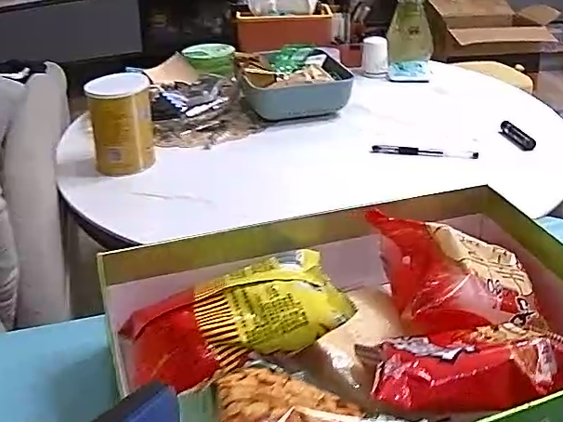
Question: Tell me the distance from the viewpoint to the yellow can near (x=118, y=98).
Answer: About 811 millimeters

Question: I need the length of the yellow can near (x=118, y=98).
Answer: About 130 millimeters

